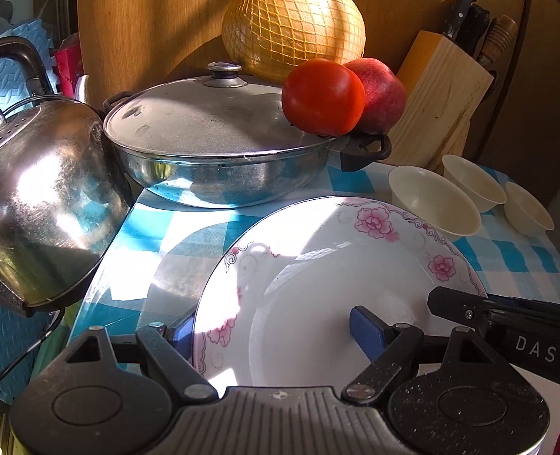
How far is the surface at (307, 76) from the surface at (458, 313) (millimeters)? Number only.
189

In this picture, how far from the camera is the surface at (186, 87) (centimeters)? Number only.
26.1

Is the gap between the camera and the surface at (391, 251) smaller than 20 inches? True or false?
True

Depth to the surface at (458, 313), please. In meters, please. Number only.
0.124

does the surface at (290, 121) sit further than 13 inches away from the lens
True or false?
False

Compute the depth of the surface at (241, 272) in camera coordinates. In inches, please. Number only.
5.9

